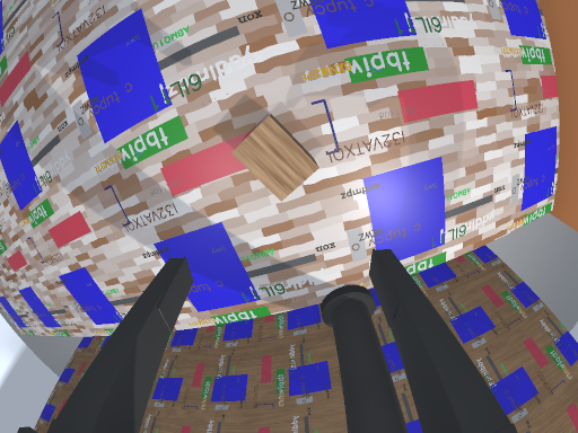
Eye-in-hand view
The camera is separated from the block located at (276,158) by 10 in.
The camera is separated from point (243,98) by 10 in.
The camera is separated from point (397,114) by 11 in.
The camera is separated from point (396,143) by 11 in.
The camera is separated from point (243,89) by 10 in.
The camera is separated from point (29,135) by 10 in.
